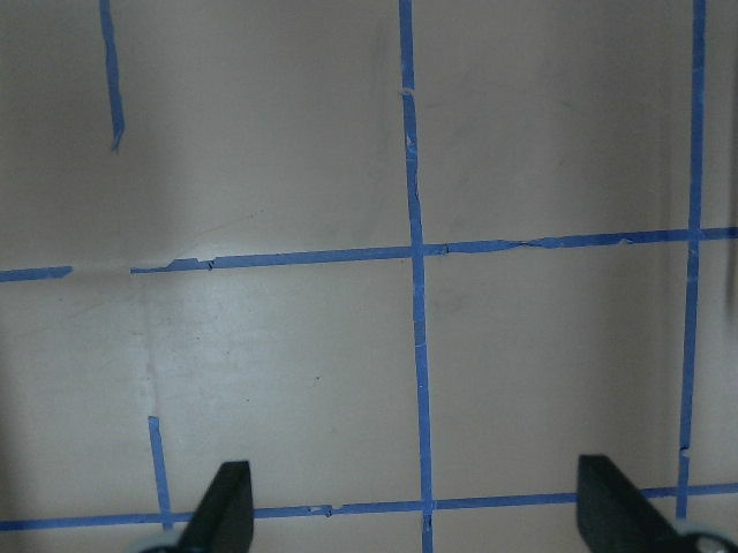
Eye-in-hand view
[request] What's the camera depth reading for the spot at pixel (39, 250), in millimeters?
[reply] 465 mm
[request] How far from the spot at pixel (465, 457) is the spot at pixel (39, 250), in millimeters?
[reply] 421 mm
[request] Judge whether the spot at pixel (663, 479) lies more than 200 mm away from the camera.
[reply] yes
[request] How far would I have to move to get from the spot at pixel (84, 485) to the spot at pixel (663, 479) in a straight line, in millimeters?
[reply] 540 mm
